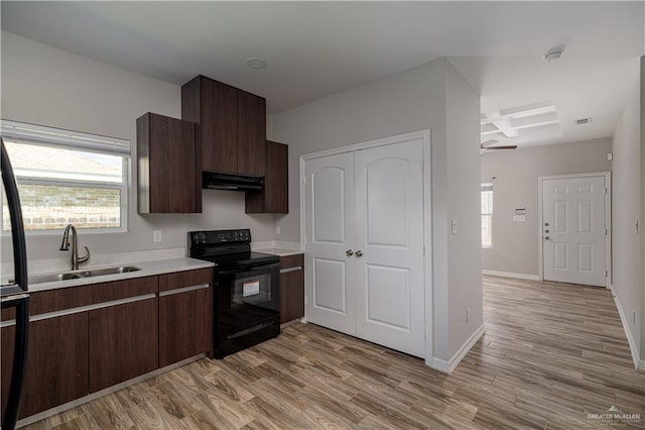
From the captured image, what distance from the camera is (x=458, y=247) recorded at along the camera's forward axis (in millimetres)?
2854

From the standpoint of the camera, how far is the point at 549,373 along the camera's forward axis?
101 inches

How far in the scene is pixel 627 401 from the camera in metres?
2.20

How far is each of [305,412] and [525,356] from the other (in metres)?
2.16

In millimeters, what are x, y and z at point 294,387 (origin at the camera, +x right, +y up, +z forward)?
(-216, -1341, 2395)

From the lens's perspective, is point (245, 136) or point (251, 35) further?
point (245, 136)

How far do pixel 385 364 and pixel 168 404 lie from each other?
174 cm

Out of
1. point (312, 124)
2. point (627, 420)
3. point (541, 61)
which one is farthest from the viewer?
point (312, 124)

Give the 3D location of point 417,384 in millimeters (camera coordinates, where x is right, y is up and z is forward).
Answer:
(754, -1337, 2430)

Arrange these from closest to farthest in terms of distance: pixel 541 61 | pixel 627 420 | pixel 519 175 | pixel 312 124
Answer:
pixel 627 420 < pixel 541 61 < pixel 312 124 < pixel 519 175

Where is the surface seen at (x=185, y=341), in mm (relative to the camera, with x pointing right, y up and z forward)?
(-1181, -1094, 2654)

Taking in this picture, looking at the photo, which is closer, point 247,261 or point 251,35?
point 251,35

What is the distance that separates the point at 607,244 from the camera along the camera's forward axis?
5.27 metres

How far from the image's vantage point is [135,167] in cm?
291

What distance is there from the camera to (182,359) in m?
2.64

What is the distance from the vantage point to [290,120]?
12.9 ft

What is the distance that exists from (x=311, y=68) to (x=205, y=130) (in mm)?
1190

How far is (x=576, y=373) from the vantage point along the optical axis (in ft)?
8.41

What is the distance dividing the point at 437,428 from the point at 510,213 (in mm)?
5445

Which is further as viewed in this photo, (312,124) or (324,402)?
(312,124)

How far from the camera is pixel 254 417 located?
205 cm

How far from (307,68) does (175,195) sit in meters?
1.70

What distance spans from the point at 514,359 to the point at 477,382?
2.08ft
